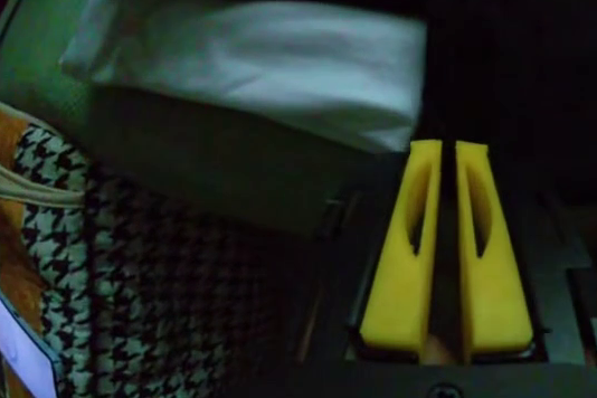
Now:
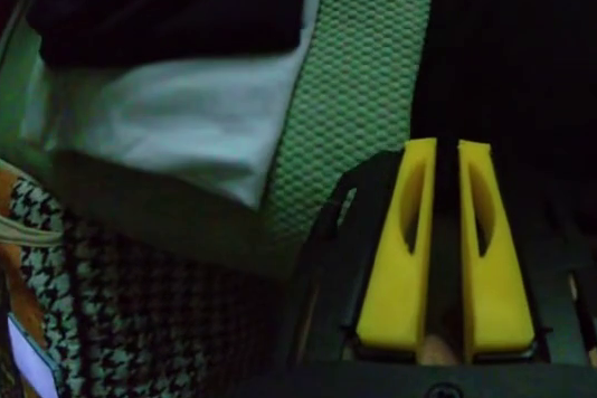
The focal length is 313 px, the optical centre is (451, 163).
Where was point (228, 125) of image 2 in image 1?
[379, 75]
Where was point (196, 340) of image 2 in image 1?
[215, 332]
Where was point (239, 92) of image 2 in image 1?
[389, 45]
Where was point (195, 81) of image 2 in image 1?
[334, 25]
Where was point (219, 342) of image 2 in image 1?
[239, 335]
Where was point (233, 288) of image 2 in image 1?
[257, 278]
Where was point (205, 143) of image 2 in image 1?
[351, 88]
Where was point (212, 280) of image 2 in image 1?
[240, 266]
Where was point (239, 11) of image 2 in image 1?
out of view
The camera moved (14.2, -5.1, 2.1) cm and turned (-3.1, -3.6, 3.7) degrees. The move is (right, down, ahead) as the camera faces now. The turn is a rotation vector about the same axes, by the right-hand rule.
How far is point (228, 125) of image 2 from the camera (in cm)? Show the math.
Match in image 1: (379, 75)
Lens distortion: too large to triangulate
Depth ≈ 22.8 cm
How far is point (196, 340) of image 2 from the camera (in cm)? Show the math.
Match in image 1: (215, 332)
Lens distortion: too large to triangulate
Depth ≈ 45.9 cm
